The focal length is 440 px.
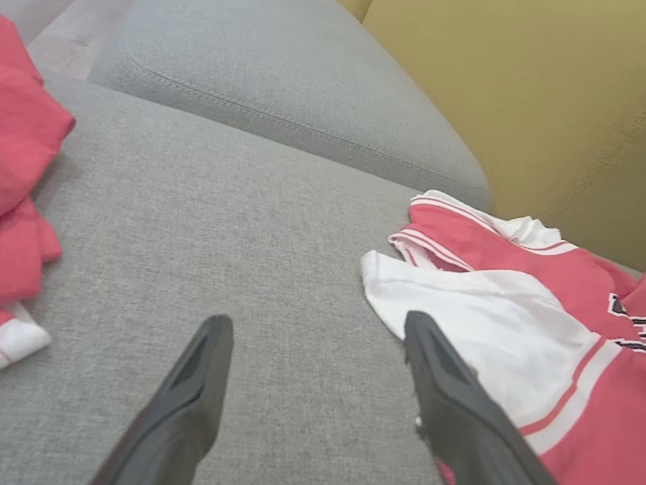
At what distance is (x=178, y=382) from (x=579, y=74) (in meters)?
0.732

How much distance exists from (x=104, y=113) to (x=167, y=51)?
0.865 feet

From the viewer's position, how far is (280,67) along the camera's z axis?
1.886 feet

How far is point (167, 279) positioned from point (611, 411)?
22.4 centimetres

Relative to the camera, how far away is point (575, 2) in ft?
2.271

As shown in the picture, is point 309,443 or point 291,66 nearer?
point 309,443

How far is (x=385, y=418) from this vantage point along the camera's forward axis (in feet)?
0.554

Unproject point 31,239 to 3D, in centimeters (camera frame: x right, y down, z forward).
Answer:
(-10.5, -0.1, 15.6)

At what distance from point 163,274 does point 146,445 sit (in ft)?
0.405

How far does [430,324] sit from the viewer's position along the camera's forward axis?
97 millimetres

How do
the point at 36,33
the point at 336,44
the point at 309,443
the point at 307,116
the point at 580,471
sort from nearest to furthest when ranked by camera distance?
the point at 309,443 → the point at 580,471 → the point at 307,116 → the point at 336,44 → the point at 36,33

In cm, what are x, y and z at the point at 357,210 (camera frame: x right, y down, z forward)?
(2.4, -2.1, 30.7)

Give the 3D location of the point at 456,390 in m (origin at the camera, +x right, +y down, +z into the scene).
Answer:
(0.024, 0.027, 0.078)

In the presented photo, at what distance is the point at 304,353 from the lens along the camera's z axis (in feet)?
0.584

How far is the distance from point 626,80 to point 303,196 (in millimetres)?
522

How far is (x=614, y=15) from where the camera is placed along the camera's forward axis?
622 mm

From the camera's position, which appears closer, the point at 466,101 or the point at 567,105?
the point at 567,105

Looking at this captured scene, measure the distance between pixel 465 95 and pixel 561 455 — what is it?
80.5 cm

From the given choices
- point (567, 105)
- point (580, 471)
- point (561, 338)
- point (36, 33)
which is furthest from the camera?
point (36, 33)

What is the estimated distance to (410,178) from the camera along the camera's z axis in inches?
23.58

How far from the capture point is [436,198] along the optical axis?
0.352 meters

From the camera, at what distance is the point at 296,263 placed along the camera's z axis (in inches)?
8.81

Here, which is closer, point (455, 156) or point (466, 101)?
point (455, 156)
